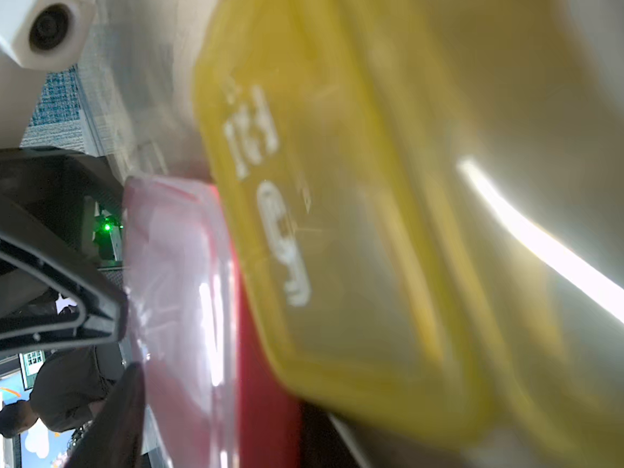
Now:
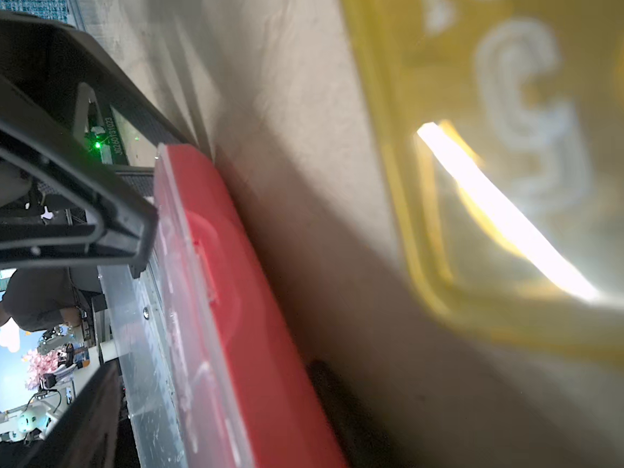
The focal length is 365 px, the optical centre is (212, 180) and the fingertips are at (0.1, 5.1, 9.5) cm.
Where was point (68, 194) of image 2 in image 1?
[58, 287]
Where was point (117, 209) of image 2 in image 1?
[97, 298]
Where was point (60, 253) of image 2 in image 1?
[55, 337]
